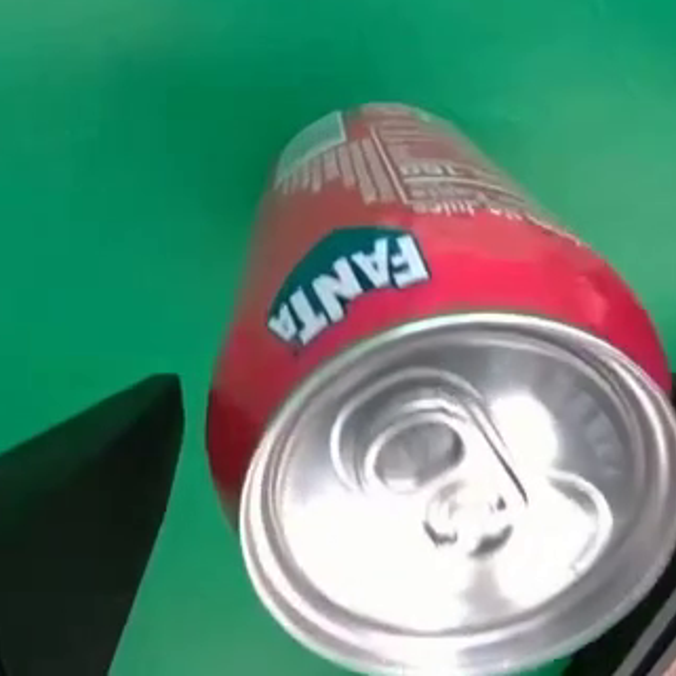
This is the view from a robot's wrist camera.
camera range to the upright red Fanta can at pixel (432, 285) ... 8 cm
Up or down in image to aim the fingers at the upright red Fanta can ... up
